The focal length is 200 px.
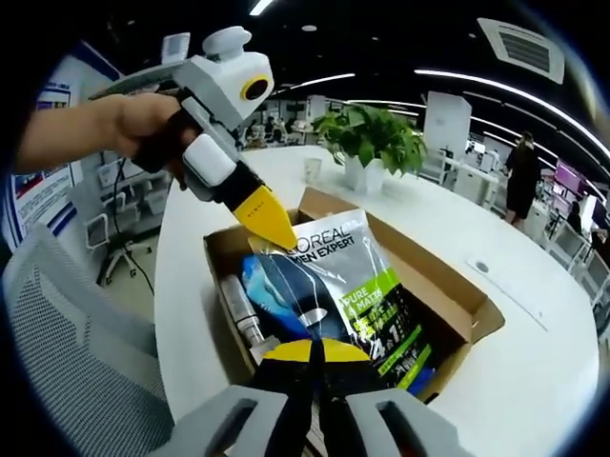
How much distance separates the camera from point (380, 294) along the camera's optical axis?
6.13 inches

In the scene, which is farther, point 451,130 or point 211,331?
point 451,130

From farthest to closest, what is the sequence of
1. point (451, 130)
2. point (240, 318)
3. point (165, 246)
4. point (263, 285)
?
point (451, 130)
point (165, 246)
point (263, 285)
point (240, 318)

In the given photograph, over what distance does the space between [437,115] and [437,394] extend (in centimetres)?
605.7

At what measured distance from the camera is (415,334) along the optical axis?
148mm

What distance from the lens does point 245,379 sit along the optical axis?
17.5cm

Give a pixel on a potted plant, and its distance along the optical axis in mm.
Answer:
(372,143), 510 mm

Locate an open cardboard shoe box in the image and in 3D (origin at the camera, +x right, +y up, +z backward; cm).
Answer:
[457, 294], at (22.7, -8.0, -25.0)

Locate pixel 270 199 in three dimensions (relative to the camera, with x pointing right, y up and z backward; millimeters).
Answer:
(-26, 27, -119)

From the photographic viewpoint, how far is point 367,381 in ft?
0.201

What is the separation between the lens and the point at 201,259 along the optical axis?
33.7 centimetres

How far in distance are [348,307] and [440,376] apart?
102 millimetres

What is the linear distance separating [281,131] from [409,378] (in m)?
6.427

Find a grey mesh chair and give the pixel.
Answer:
[66, 351]

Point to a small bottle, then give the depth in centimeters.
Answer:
[233, 300], 23.2 centimeters

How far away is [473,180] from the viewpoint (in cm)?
211.6

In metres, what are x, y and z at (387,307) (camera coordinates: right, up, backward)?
(0.061, -0.052, -0.152)

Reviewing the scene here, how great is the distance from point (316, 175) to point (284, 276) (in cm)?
64.3

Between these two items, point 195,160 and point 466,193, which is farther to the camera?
point 466,193

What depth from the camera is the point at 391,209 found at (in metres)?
0.557

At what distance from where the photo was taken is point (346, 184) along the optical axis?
2.294 ft
